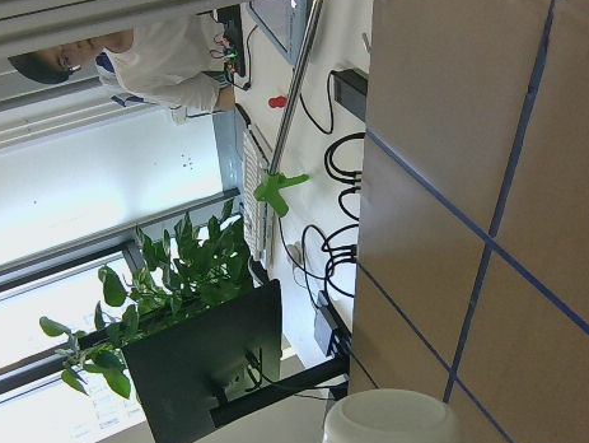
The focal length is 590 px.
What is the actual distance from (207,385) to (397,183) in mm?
689

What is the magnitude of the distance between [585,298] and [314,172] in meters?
0.680

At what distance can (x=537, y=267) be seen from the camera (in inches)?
21.96

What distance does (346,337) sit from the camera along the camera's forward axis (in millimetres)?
1281

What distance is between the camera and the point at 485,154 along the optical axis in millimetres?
574

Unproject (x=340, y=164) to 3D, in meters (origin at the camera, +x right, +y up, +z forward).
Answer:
(0.076, 0.093, 0.983)

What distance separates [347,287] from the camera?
1128 mm

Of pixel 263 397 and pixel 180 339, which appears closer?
pixel 180 339

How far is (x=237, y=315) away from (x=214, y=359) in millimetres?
120

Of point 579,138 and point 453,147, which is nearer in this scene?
point 579,138

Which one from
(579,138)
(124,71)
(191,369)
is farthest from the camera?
(124,71)

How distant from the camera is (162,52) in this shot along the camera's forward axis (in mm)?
1579

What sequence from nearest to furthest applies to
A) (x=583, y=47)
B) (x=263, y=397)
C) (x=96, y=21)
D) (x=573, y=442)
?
1. (x=583, y=47)
2. (x=96, y=21)
3. (x=573, y=442)
4. (x=263, y=397)

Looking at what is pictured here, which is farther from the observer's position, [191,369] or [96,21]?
[191,369]

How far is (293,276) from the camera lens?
1.470 metres

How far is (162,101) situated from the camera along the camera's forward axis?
1717mm

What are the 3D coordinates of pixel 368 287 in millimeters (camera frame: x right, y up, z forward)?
(115, -103, 922)

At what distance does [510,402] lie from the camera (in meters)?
0.671

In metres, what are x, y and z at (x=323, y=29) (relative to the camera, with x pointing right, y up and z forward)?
(0.045, 0.296, 0.930)

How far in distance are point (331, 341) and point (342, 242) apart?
1.076ft

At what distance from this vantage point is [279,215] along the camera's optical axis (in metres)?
1.232

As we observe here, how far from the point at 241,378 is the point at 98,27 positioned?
914 millimetres

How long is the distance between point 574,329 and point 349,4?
53.5 centimetres
